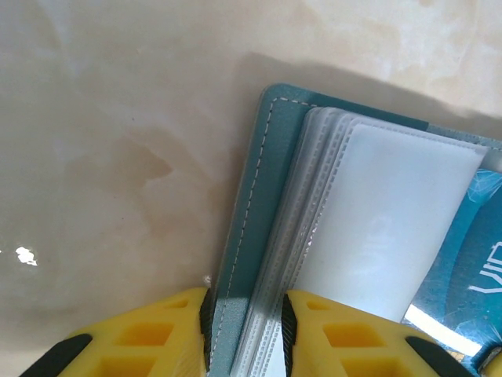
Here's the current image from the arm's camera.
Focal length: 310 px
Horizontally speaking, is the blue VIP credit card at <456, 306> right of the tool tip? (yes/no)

yes

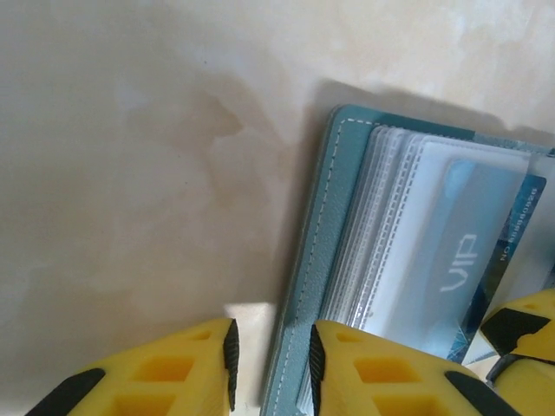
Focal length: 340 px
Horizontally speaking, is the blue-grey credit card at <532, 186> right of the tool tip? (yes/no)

yes

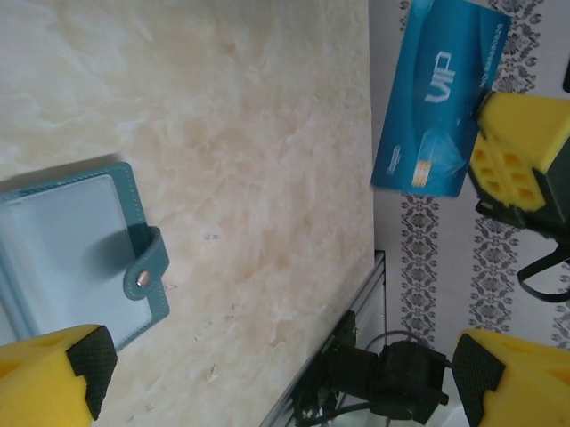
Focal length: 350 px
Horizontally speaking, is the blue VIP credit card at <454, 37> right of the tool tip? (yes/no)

yes

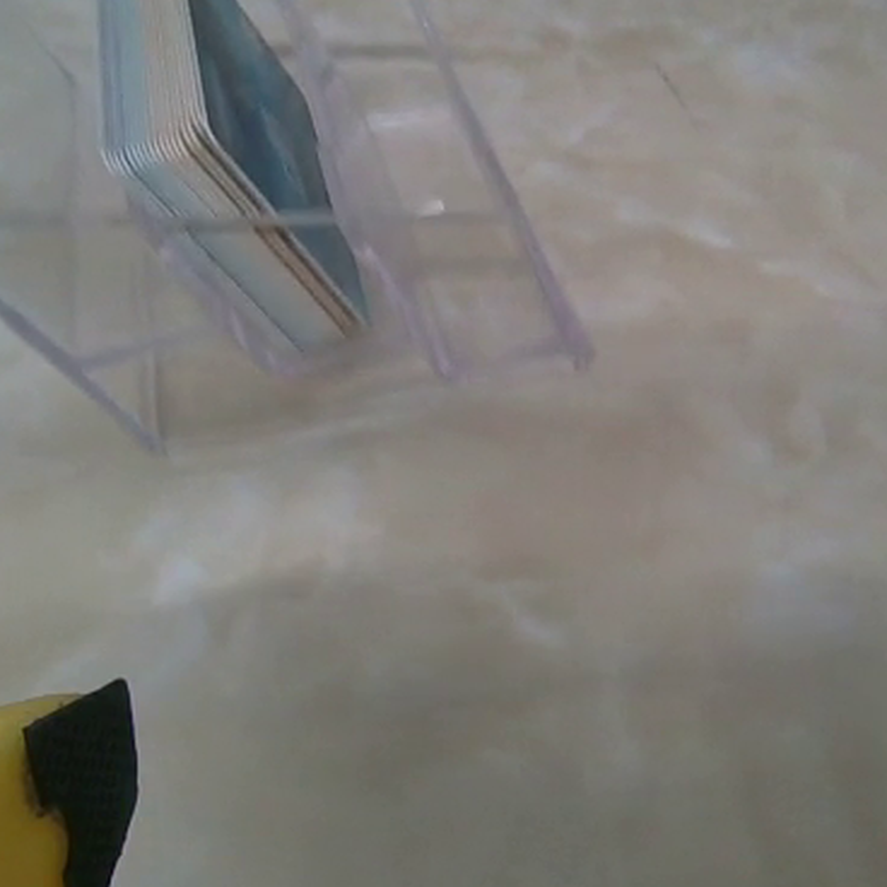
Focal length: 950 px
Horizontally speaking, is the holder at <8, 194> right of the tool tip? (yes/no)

no

